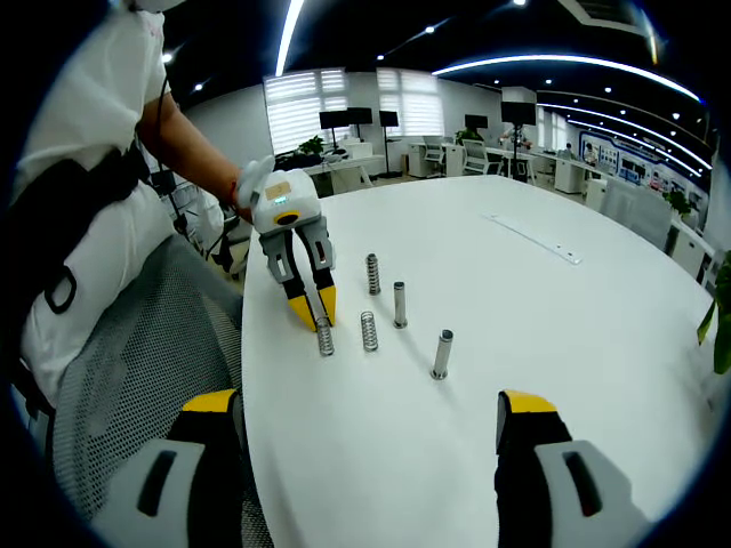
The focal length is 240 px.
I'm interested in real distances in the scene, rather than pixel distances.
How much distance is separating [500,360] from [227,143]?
16.494ft

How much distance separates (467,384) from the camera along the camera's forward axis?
20.7cm

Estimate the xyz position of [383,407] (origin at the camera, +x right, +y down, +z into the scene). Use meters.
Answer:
(0.012, 0.114, 0.201)

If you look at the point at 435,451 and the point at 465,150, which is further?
the point at 465,150

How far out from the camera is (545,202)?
2.229 ft

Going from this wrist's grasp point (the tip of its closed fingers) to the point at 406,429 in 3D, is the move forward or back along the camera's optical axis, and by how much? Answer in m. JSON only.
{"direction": "forward", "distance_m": 0.053}

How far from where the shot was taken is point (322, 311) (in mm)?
322

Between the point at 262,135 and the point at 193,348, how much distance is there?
15.632ft

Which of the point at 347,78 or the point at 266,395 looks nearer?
the point at 266,395

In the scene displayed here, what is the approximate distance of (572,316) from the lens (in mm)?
247

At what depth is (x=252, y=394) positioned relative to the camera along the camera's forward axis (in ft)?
0.710

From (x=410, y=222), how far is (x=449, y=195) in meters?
0.284

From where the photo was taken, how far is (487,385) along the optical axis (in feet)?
0.661

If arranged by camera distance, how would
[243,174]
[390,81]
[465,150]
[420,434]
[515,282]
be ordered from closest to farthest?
[420,434] < [243,174] < [515,282] < [465,150] < [390,81]

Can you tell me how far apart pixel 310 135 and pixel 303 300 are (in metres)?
4.770

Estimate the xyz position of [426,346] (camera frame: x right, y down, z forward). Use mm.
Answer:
(62, 71, 255)

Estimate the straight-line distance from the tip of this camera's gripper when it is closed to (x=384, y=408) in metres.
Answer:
0.091

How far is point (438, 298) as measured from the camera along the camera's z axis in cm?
32.0

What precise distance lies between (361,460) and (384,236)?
423 mm

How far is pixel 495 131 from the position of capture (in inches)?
194.70

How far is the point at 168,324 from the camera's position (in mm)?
214

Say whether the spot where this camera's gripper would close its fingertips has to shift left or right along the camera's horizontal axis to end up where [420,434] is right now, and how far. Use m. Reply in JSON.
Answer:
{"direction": "right", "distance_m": 0.039}

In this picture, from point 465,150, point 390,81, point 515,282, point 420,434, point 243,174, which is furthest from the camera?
point 390,81

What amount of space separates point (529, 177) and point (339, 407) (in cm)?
521.6

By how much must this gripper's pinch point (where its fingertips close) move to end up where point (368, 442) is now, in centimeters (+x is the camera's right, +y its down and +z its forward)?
(-0.6, 7.4, 4.6)

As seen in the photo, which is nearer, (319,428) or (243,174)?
(319,428)

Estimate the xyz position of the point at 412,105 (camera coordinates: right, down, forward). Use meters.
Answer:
(0.935, -3.901, 4.186)
